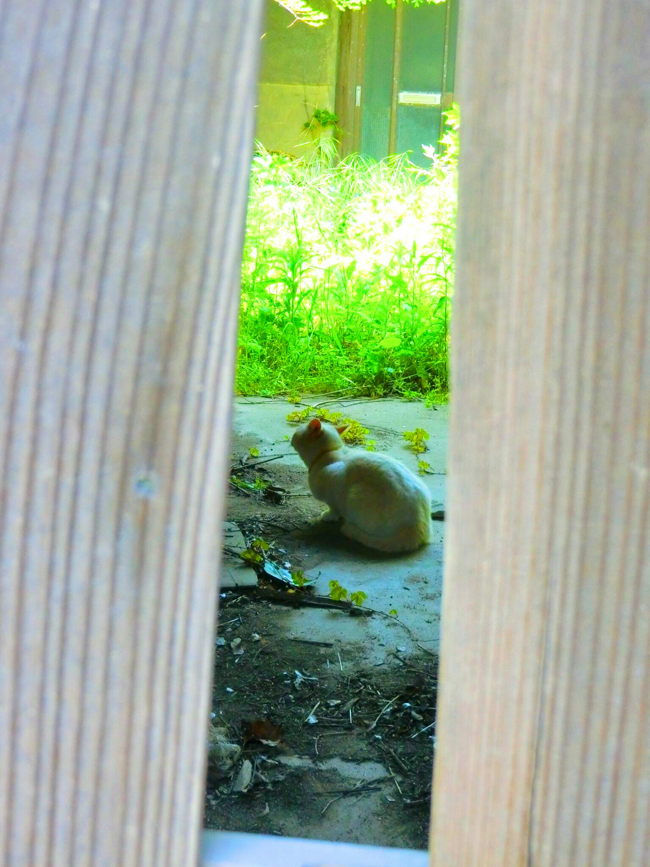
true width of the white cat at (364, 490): 19.7 centimetres
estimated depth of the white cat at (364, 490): 286.1 centimetres
